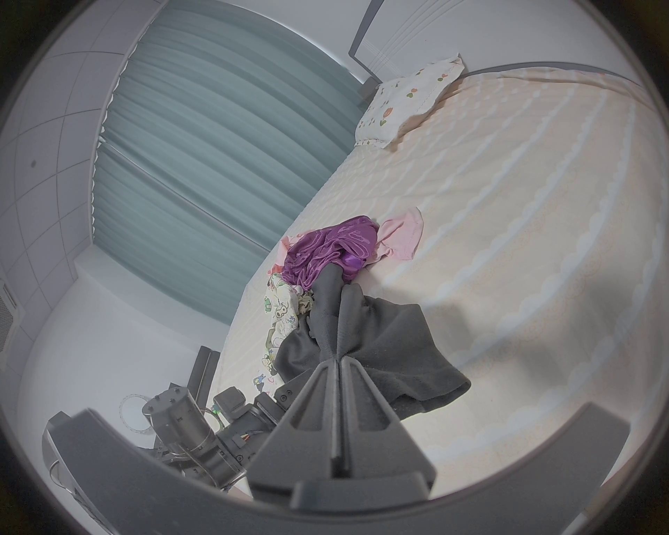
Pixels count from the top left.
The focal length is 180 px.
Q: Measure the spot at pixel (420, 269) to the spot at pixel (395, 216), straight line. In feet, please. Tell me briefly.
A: Close to 0.4 ft.
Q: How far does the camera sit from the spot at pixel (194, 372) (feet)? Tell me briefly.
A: Close to 5.8 ft.
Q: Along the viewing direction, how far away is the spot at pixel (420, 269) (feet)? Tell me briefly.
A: 0.8 ft or so.
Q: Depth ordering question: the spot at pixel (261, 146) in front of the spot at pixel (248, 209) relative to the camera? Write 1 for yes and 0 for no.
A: 1
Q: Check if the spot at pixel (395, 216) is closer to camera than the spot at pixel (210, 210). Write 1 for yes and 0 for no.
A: 1
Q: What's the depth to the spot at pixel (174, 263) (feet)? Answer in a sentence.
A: The depth is 5.9 ft.
